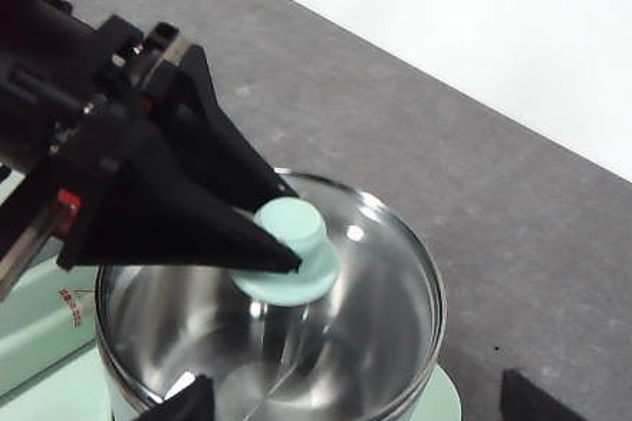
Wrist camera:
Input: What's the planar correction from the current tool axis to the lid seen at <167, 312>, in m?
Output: 0.096 to the left, then 0.082 down
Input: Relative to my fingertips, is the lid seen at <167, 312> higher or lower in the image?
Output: higher
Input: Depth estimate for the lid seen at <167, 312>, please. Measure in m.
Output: 0.329
